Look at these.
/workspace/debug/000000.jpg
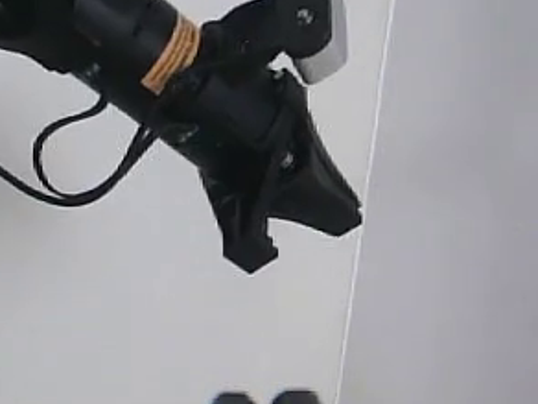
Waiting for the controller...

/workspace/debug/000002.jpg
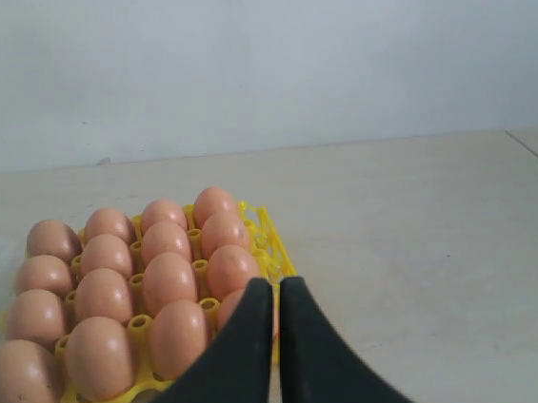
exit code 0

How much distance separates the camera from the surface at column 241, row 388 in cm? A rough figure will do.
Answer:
7 cm
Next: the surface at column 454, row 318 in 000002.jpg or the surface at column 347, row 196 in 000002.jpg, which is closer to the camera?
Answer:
the surface at column 454, row 318 in 000002.jpg
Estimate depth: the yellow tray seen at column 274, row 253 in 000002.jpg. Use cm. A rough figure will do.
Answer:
44 cm
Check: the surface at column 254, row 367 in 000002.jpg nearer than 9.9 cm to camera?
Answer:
yes
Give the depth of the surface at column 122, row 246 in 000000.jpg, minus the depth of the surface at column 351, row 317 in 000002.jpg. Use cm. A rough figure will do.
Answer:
67 cm
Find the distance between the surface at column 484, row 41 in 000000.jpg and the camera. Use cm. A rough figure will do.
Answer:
107 cm
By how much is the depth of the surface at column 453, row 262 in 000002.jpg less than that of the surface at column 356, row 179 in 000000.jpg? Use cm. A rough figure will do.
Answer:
78 cm
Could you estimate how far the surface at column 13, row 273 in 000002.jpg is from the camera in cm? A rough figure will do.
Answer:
47 cm
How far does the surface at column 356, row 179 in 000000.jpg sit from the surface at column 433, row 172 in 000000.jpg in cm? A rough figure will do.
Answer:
13 cm
